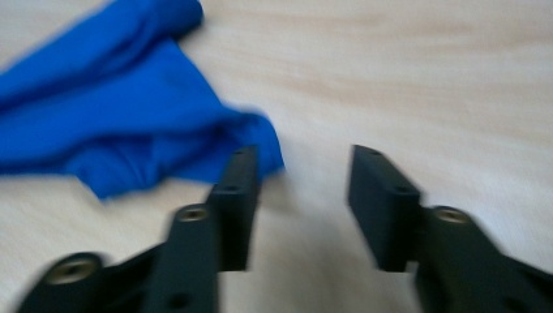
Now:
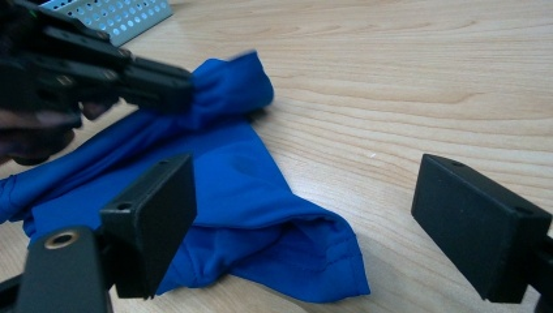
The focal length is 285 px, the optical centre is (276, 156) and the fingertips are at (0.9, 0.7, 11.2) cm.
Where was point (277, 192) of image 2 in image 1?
[207, 100]
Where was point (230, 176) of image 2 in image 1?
[162, 91]
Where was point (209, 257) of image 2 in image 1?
[148, 163]
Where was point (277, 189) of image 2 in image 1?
[207, 98]
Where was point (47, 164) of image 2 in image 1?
out of view
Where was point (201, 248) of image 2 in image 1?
[141, 157]
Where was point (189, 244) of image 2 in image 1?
[129, 154]
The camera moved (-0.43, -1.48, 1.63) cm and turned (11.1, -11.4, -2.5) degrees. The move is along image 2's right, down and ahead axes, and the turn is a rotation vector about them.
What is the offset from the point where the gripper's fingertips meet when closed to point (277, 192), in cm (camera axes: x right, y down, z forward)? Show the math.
Same point in image 1: (207, 100)
Lens distortion: small
With the camera's turn undone = (207, 100) rotated by (-11.1, 11.4, 2.5) degrees = (267, 155)
Parallax in y = 155 - 192 = -37 px
Pixels from centre = 155 - 156 = -1 px
Depth = (focal length * move down - pixels from centre * move ahead) / parallax = (285 * (-1.48) - (-1) * 1.63) / (-37) = (-421.8 - (-1.63)) / (-37) = -420.17 / (-37) = 11.4 cm
Right of the camera = (x - centre x) * depth / focal length = (277 - 276) * 11.4 / 285 = 0.0 cm
Down from the camera = (y - centre y) * depth / focal length = (192 - 156) * 11.4 / 285 = 1.4 cm
From the fingertips = (right, down, depth) - fingertips = (0.0, 1.4, 11.4) - (0.9, 0.7, 11.2) = (-0.9, 0.7, 0.2) cm
Would closing now pinch that exact spot? yes
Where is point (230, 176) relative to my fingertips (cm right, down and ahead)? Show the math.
Same point in image 1: (162, 91)
Lens distortion: small
With the camera's turn undone = (162, 91) rotated by (-11.1, 11.4, 2.5) degrees = (227, 146)
Parallax in y = 146 - 176 = -30 px
Pixels from centre = 146 - 156 = -10 px
Depth = (focal length * move down - pixels from centre * move ahead) / parallax = (285 * (-1.48) - (-10) * 1.63) / (-30) = (-421.8 - (-16.3)) / (-30) = -405.5 / (-30) = 13.5 cm
Right of the camera = (x - centre x) * depth / focal length = (230 - 276) * 13.5 / 285 = -2.2 cm
Down from the camera = (y - centre y) * depth / focal length = (176 - 156) * 13.5 / 285 = 0.9 cm
From the fingertips = (right, down, depth) - fingertips = (-2.2, 0.9, 13.5) - (0.9, 0.7, 11.2) = (-3.1, 0.2, 2.3) cm
Would closing now pinch that exact spot? no
